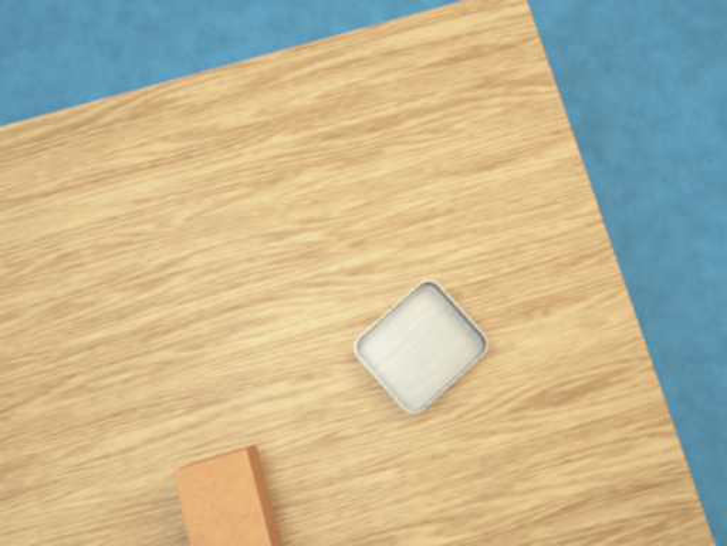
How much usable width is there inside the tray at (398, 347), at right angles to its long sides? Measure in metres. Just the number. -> 0.116
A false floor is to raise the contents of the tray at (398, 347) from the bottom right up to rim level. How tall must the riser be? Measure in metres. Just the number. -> 0.028
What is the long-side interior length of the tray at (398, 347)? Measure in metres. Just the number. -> 0.134
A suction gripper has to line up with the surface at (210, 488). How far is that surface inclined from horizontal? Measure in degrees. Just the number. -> 0
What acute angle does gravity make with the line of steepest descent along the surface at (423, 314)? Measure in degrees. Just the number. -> 90
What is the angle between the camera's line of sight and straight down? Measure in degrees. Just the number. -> 9
